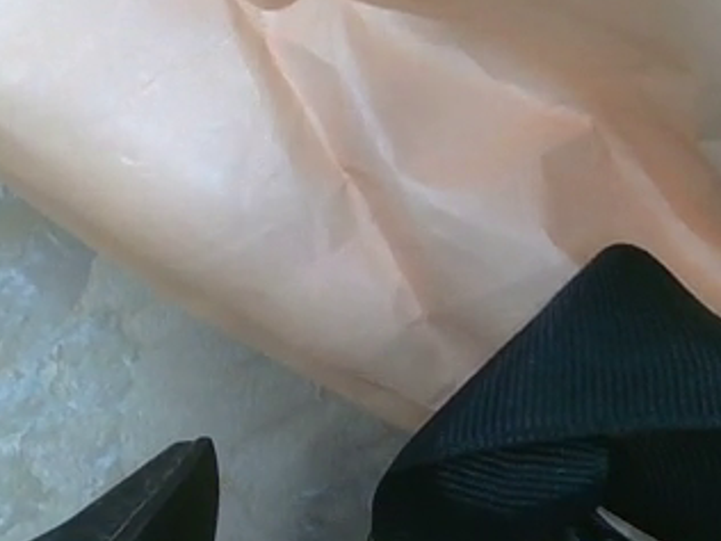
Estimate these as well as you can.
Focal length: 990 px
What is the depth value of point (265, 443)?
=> About 187 millimeters
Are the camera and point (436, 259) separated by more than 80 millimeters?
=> Yes
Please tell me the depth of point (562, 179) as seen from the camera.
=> About 122 millimeters
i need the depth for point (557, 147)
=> About 122 millimeters
